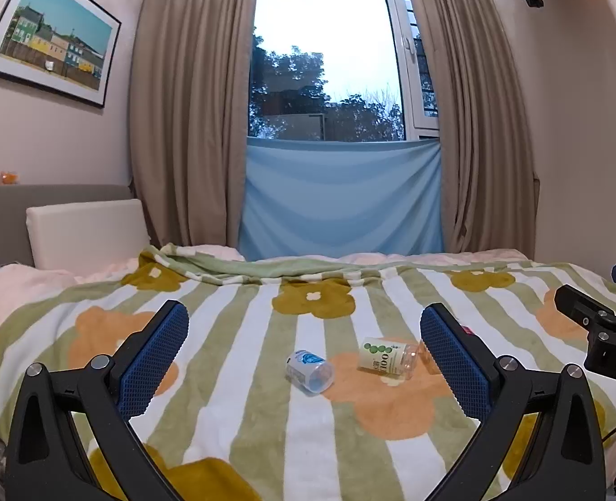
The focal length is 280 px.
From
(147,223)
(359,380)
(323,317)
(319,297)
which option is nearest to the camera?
(359,380)

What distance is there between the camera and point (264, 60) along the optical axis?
44.40 inches

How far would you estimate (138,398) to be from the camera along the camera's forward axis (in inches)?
2.53

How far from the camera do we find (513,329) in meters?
0.50

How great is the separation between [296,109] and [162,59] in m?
0.70

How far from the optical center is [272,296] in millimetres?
770

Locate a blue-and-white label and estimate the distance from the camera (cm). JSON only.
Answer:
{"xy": [309, 358], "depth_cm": 42.2}

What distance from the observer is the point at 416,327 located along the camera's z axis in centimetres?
59.2

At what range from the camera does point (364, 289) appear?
2.624 ft

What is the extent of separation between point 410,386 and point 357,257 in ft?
2.43

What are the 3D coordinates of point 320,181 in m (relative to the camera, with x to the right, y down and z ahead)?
(0.058, -0.318, 1.262)

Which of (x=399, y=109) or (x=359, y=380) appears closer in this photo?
(x=359, y=380)

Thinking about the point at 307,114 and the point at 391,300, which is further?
the point at 307,114

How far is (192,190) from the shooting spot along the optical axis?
3.439ft

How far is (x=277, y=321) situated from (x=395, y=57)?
1.36 meters

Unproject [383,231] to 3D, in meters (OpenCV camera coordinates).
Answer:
(0.375, -0.092, 1.345)

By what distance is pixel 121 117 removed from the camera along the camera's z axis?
0.96 m

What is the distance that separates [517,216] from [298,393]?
1425 millimetres
